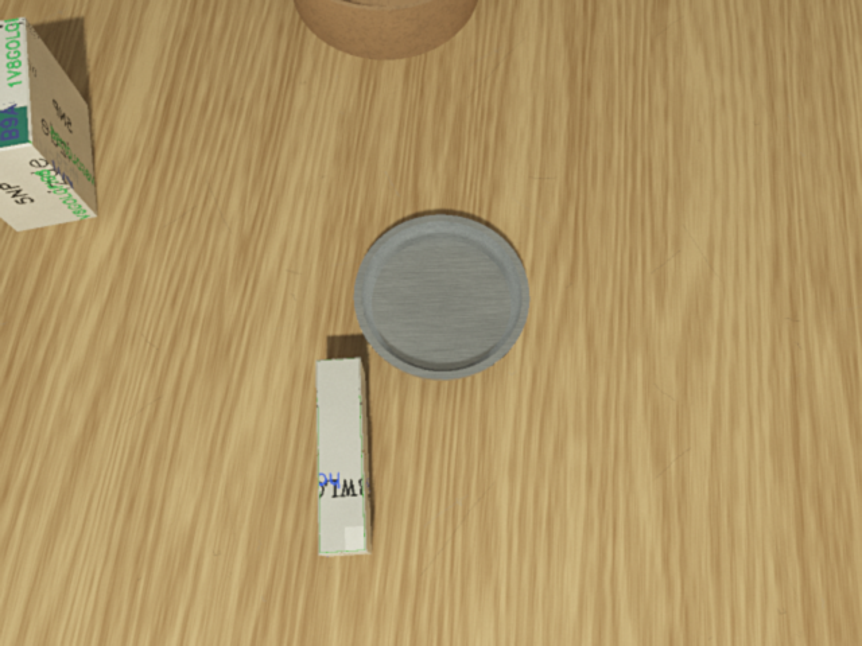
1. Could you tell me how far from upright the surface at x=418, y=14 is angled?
~2°
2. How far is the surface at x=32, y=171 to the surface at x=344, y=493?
~188mm
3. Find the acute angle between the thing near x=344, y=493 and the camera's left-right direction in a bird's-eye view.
~86°
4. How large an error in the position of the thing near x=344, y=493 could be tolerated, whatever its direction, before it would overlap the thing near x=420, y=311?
~9mm
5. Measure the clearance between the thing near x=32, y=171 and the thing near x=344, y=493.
~137mm
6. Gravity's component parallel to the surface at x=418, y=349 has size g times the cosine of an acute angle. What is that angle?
~90°
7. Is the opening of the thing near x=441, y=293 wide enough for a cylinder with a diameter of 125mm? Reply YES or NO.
NO
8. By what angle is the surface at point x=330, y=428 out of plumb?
~90°
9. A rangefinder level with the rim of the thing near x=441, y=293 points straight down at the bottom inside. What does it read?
~11mm
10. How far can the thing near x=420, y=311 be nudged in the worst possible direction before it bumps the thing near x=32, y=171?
~131mm
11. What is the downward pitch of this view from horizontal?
~71°
